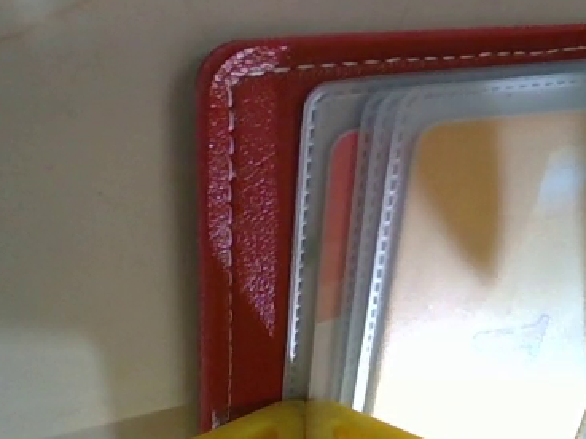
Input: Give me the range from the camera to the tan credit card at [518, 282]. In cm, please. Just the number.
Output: 9.8
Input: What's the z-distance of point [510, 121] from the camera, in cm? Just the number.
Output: 8.2
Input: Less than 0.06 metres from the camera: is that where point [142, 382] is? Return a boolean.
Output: False
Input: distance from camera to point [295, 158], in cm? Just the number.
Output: 7.3
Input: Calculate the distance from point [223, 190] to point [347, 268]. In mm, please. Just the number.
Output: 20
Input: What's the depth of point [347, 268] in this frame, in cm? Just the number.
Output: 8.2
